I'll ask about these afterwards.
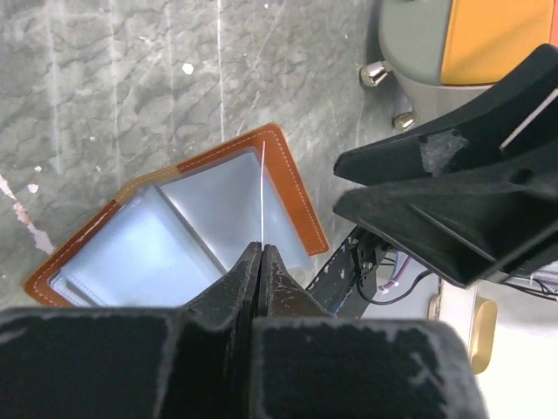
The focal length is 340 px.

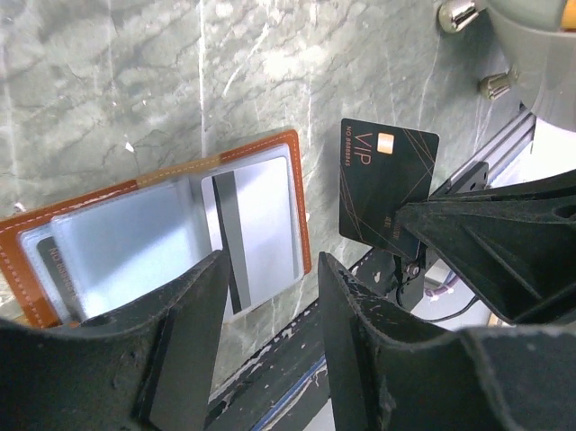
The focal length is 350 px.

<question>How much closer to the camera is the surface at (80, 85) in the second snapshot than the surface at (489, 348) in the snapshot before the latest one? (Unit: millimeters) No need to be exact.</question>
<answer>727</answer>
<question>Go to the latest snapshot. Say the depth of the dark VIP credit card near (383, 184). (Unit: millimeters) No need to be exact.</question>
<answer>203</answer>
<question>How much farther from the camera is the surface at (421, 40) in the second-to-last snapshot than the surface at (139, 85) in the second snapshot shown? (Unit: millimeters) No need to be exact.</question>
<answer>190</answer>
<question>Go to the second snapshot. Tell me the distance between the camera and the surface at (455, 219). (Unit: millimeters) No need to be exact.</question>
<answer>181</answer>
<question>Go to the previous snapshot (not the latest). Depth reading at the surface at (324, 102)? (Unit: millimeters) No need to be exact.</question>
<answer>342</answer>
